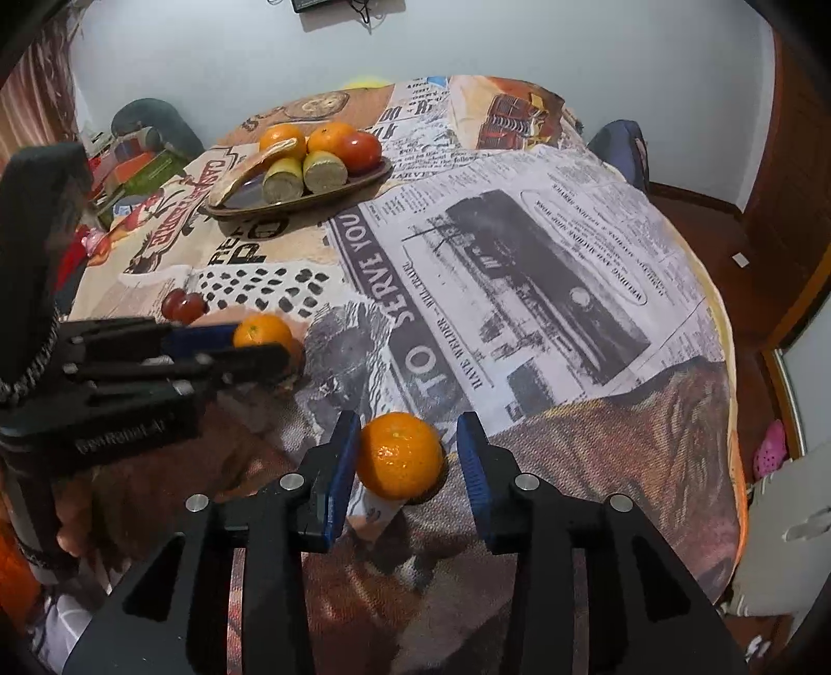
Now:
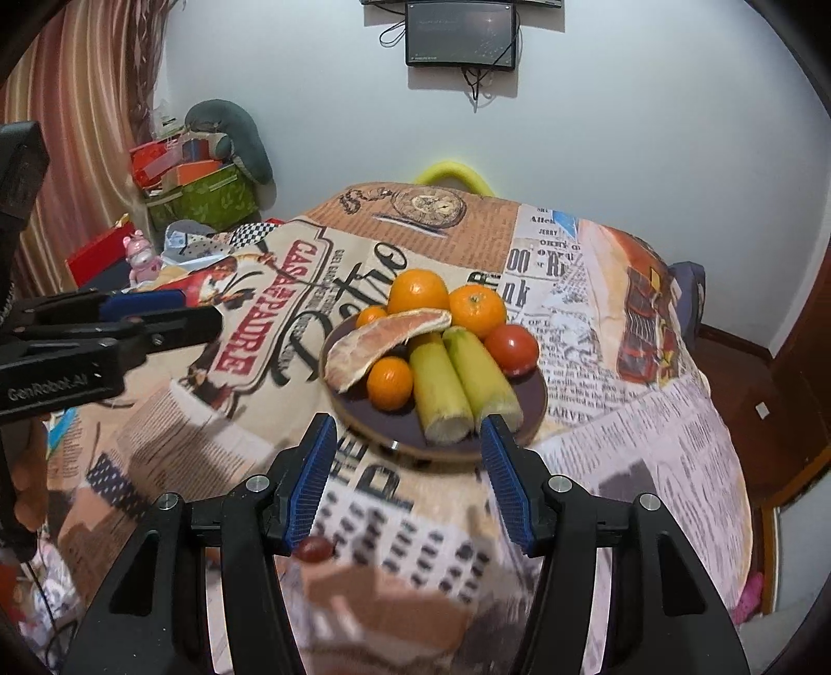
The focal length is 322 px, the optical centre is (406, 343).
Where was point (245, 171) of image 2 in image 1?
[176, 152]
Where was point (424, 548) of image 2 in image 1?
[270, 281]
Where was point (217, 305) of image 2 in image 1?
[150, 219]
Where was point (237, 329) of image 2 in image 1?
[163, 222]
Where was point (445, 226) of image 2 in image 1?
[330, 114]
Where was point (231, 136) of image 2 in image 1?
[157, 127]
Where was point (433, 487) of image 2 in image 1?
[283, 241]
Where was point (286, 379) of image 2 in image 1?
[191, 229]
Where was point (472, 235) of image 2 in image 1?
[352, 112]
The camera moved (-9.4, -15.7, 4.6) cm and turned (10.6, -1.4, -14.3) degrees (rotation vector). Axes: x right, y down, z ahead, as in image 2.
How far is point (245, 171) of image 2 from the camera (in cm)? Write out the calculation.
Same point in image 1: (176, 152)
Lens distortion: too large to triangulate
Depth by eye ~ 123.5 cm
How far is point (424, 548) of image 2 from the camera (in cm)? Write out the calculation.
Same point in image 1: (270, 281)
Lens distortion: too large to triangulate
Depth by eye ~ 17.4 cm
